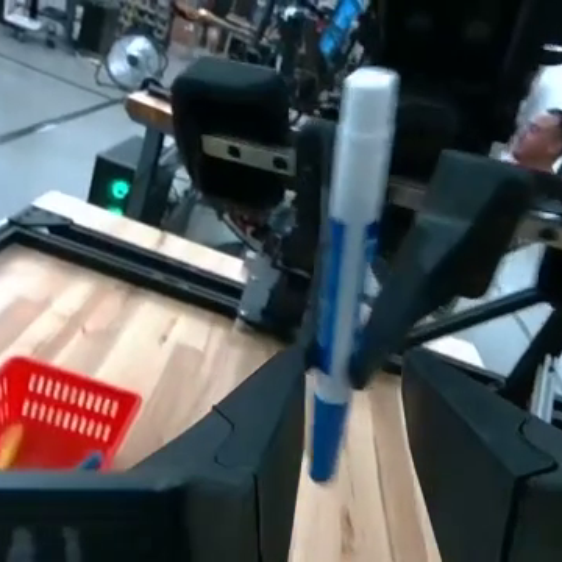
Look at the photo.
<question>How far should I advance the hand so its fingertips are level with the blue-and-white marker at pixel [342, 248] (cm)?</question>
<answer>Still 1.6 centimetres.</answer>
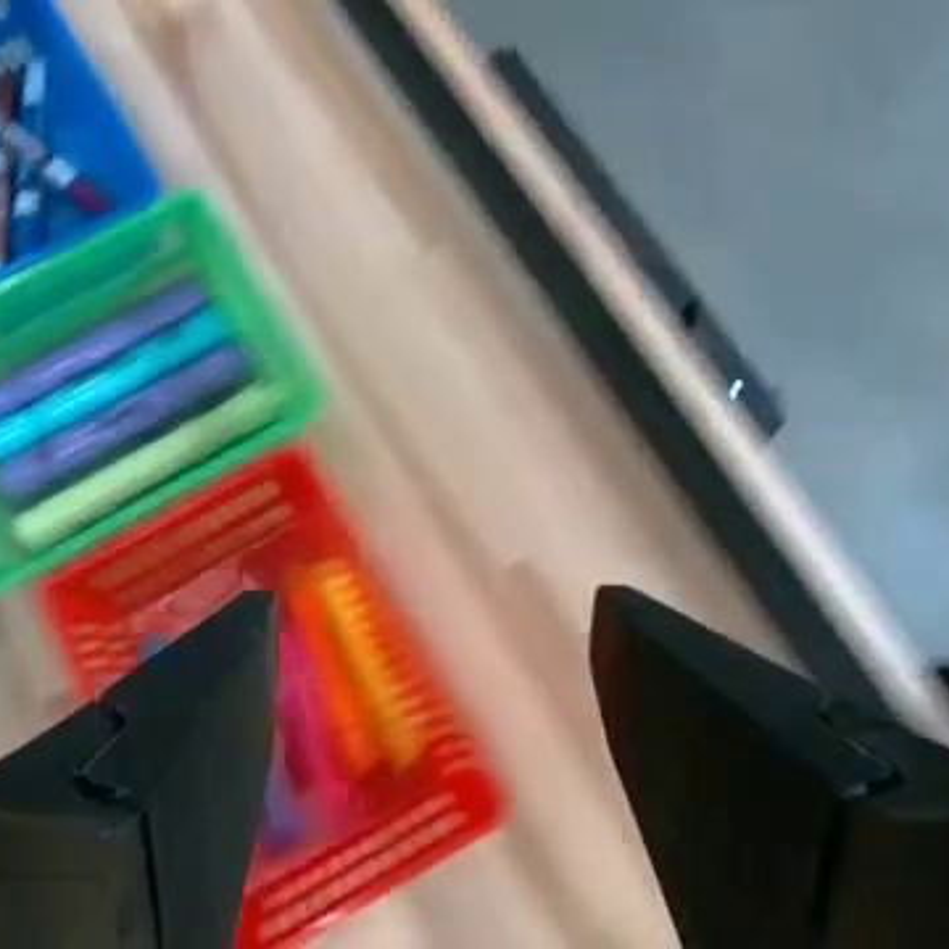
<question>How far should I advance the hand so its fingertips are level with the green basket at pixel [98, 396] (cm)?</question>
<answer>Still 25.7 centimetres.</answer>
